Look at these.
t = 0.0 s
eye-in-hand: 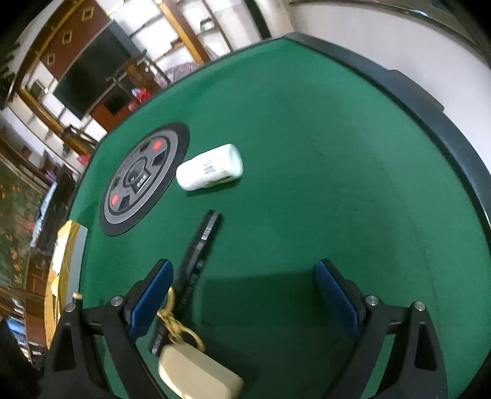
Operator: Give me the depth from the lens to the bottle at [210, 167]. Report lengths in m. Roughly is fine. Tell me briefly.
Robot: Estimated at 0.15 metres.
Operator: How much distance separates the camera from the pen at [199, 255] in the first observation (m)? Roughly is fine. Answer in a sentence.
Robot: The camera is 0.14 metres from the pen at [199, 255] in the first observation.
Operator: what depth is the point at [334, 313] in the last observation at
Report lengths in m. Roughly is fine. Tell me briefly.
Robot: 0.08 metres, roughly.
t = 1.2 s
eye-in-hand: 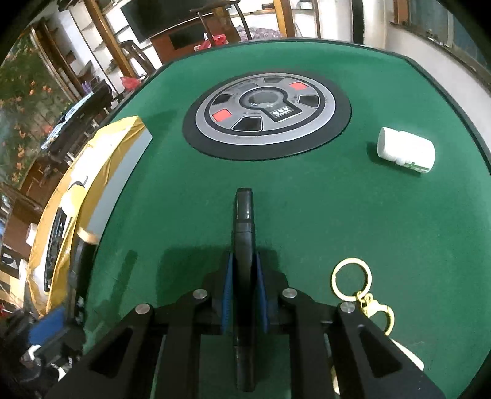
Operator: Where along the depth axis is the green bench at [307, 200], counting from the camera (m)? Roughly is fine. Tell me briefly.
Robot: I'd estimate 0.14 metres.
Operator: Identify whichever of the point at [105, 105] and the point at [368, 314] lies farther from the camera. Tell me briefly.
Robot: The point at [105, 105] is the farther one.
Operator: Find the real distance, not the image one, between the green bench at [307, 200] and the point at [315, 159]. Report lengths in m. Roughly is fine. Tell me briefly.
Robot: Straight line: 0.04 metres.
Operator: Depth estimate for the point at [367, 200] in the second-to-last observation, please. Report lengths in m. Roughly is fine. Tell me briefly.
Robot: 0.12 metres or so.
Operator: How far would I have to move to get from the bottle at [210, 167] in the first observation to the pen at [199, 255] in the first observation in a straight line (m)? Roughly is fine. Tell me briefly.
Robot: I get 0.07 metres.
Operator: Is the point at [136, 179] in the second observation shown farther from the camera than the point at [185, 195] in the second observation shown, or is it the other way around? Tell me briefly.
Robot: The point at [136, 179] in the second observation shown.
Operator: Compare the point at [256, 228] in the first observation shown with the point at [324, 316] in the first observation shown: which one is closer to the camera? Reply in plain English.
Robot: The point at [324, 316] in the first observation shown, it seems.
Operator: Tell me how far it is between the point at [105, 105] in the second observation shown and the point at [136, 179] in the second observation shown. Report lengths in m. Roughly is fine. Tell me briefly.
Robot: Just about 1.81 metres.
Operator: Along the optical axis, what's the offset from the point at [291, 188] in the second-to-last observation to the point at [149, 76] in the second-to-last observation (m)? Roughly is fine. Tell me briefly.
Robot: 1.00 metres behind.
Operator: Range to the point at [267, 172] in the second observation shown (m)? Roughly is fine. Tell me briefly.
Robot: The depth is 0.16 metres.
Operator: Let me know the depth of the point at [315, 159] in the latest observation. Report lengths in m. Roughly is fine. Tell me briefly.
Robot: Roughly 0.16 metres from the viewpoint.
